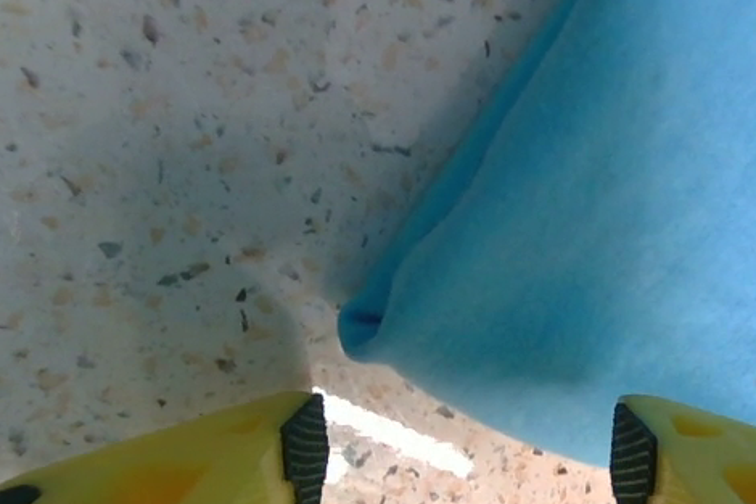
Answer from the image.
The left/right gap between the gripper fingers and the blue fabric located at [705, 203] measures 4.4 centimetres right.
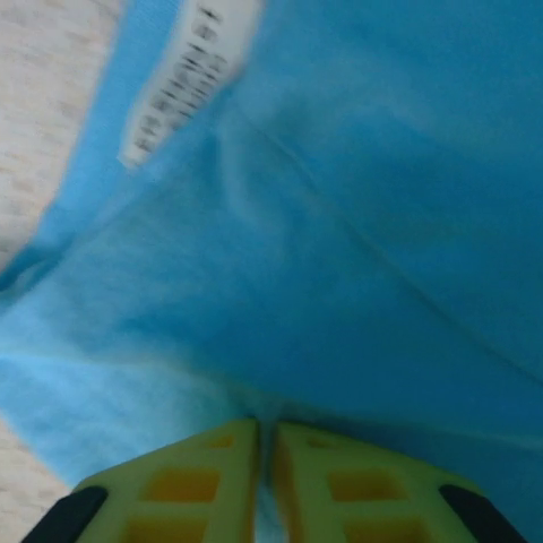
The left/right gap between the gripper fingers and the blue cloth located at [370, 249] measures 1.6 centimetres right.
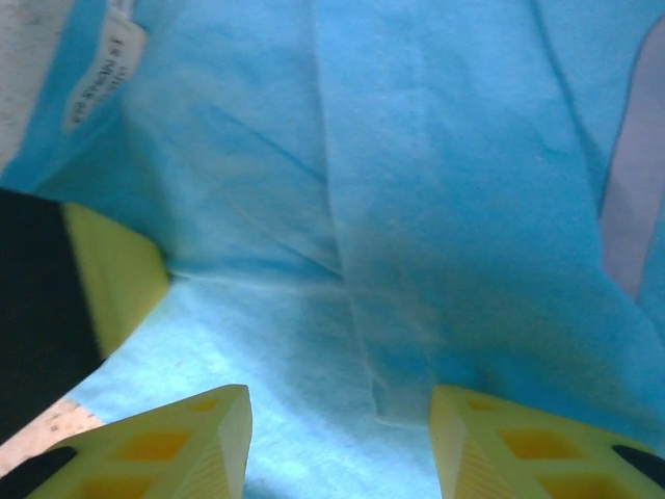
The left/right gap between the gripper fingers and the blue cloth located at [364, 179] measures 0.6 centimetres right.
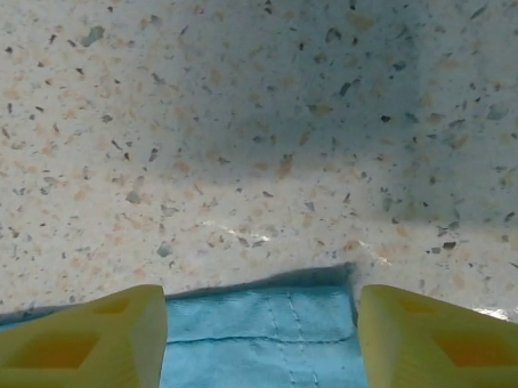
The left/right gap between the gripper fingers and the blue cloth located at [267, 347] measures 0.2 centimetres right.
